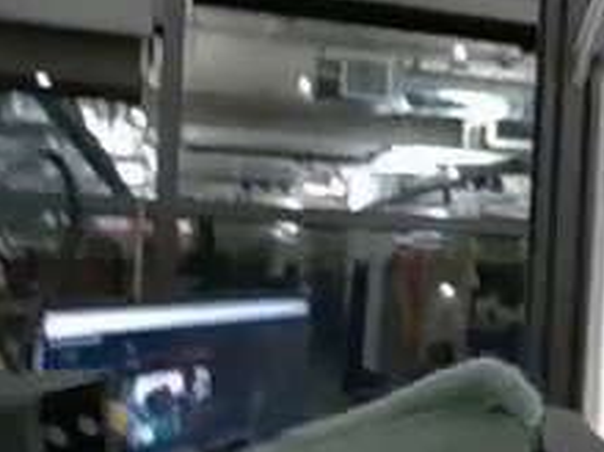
Guess how far the point at 172,133 is from the lens. In m, please. Tell me briefly.
=> Somewhere near 3.53 metres.
Let me know the depth of the point at 263,166. In m, please. Tell me briefly.
=> The camera is 3.61 metres from the point at 263,166.
For this image, determine the depth of the point at 114,257. In m, please. Tell me briefly.
=> Somewhere near 3.48 metres.
From the camera, how far is the point at 398,34? In m, please. Tell me briefly.
=> 3.68 metres.
Depth reading at the point at 136,39? In m, please. Tell me briefly.
=> Maybe 3.42 metres.
What's the z-distance of the point at 100,117 from the camera? In m, please. Tell me briefly.
=> Its depth is about 3.47 metres.
How much distance separates the camera from the point at 384,122? In m, please. Tell me briefly.
=> Estimated at 3.66 metres.
